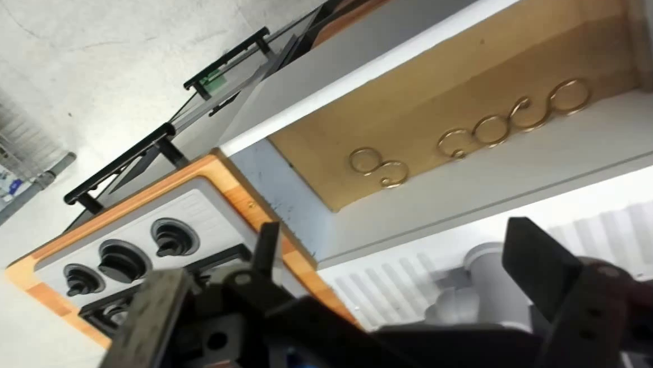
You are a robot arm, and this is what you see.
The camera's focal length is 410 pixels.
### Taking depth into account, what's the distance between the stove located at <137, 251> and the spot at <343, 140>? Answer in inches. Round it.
Roughly 10 in

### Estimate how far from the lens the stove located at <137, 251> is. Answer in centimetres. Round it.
Roughly 42 cm

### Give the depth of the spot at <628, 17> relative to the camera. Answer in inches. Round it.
Roughly 13 in

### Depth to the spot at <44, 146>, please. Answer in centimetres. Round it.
Roughly 118 cm

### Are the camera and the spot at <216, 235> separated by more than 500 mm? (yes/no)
No

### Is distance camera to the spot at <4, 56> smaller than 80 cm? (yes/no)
No

